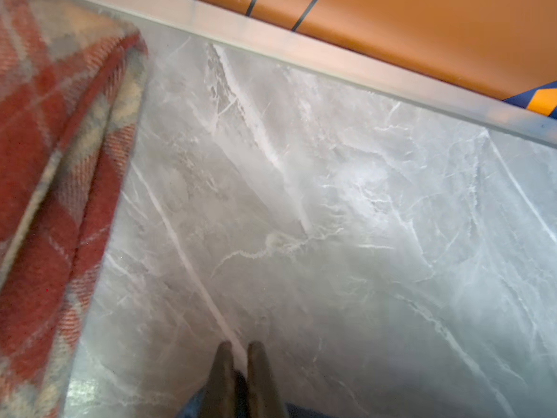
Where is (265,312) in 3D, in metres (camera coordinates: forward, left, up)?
(0.187, 0.009, -0.055)

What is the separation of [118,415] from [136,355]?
0.03 m

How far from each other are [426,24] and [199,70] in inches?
5.99

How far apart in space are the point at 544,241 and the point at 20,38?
0.36 m

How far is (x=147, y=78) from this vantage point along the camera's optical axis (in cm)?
16.4

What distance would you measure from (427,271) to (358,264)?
0.05 m

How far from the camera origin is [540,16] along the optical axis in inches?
7.85

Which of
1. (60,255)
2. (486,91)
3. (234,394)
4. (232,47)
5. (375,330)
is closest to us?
(234,394)

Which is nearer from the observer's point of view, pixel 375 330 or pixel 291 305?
pixel 291 305

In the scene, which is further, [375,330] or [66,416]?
[375,330]

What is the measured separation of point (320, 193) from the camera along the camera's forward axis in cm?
20.3

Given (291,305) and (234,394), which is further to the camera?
(291,305)

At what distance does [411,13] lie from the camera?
203 mm

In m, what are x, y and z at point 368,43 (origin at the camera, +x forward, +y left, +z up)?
(0.234, -0.065, 0.115)

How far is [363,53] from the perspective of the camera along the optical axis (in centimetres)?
24.6

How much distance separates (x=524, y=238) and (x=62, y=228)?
310 mm

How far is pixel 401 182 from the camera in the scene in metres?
0.23

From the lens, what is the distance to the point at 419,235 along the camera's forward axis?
23.0 cm

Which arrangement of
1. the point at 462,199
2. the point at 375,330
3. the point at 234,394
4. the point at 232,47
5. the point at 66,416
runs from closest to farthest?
the point at 234,394 → the point at 66,416 → the point at 232,47 → the point at 375,330 → the point at 462,199

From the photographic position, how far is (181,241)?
170mm

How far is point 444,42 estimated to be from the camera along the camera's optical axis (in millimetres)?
230

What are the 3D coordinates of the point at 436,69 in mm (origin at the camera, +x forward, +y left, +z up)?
(260, -124, 105)

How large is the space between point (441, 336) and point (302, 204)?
5.02 inches
